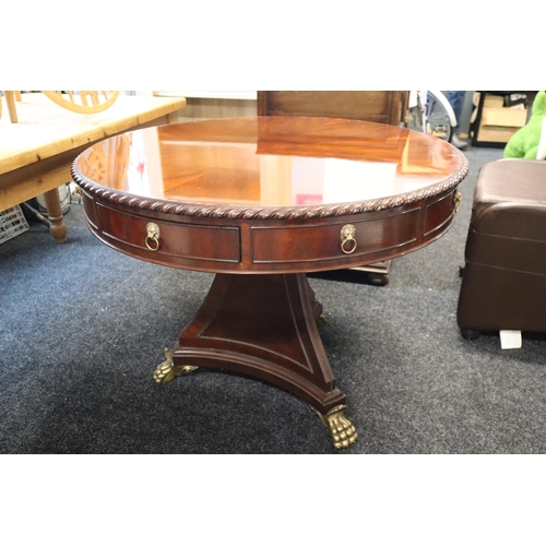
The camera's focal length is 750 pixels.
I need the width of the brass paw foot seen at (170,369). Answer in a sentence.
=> My estimate is 0.11 metres.
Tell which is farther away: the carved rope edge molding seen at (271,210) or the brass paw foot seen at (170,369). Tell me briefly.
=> The brass paw foot, by depth.
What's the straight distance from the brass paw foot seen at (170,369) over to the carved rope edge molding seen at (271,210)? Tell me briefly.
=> About 0.91 metres apart.
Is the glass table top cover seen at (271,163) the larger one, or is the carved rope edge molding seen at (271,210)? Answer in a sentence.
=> The glass table top cover comes out bigger.
